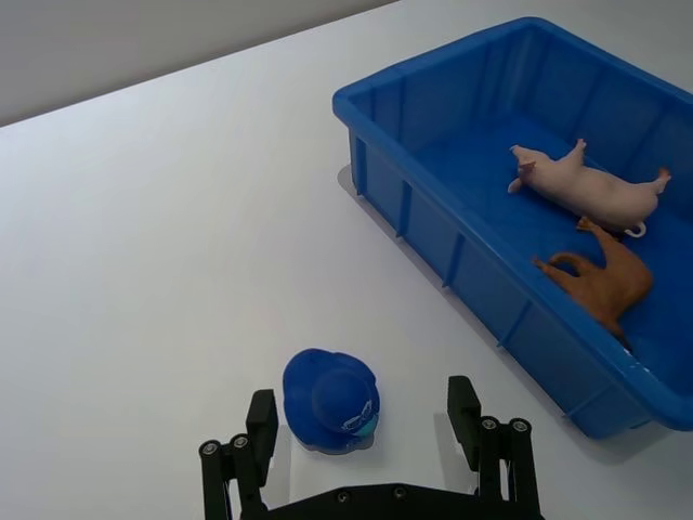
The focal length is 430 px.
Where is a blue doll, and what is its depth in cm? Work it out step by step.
Position in the image: (330, 399)
Edge pixels: (331, 352), (331, 453)
Size in the image = 453 − 352 = 101 px
Real size ≈ 4.5 cm
Depth = focal length × real size / size in the image = 430 × 4.5 / 101 = 19.2 cm
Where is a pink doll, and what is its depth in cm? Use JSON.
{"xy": [584, 186], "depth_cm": 26.4}
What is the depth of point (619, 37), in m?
0.428
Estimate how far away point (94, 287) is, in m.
0.265
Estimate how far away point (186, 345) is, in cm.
24.1
